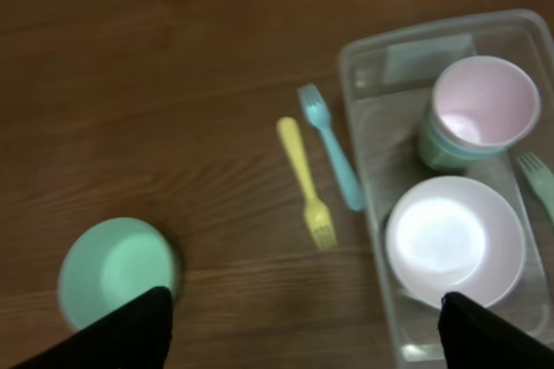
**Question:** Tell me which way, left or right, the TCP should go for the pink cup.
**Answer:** right

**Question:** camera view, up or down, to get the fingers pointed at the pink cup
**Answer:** up

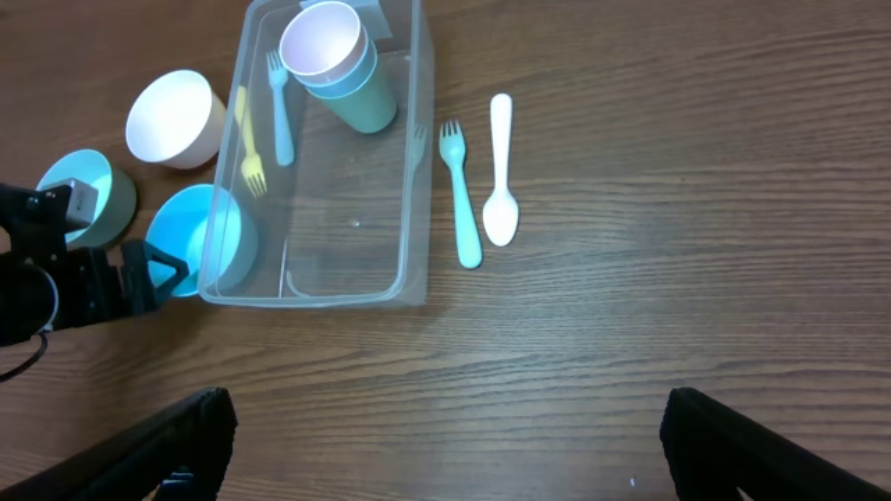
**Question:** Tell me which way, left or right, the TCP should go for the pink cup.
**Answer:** left

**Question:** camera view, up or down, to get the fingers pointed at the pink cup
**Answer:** up

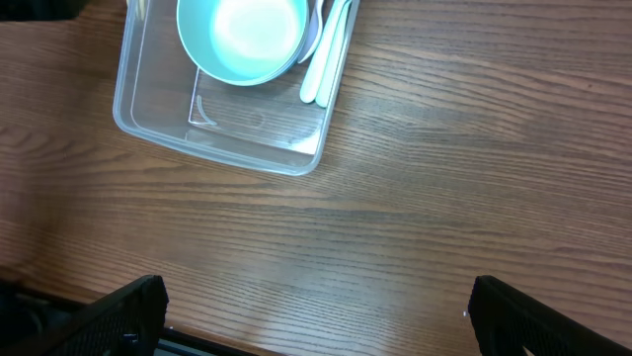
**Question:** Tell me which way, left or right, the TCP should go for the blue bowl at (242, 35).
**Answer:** left

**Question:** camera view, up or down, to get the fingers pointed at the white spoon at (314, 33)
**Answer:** up

